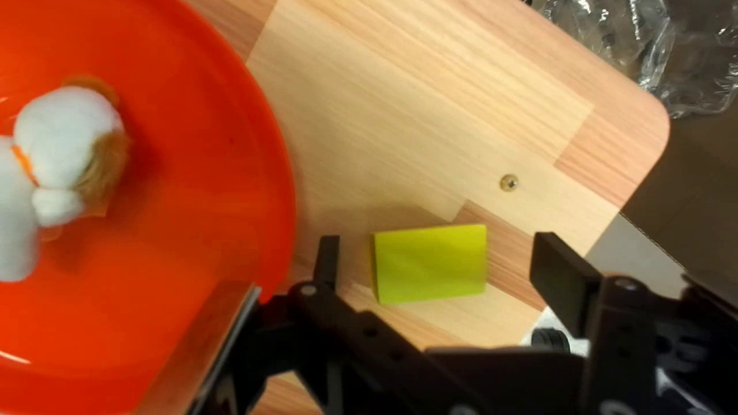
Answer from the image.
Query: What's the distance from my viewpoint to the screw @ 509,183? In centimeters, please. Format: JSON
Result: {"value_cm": 18.9}
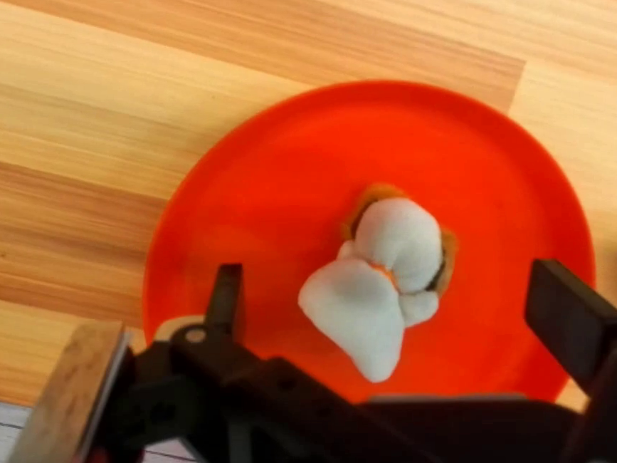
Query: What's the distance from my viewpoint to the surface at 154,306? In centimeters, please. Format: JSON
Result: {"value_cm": 21.5}
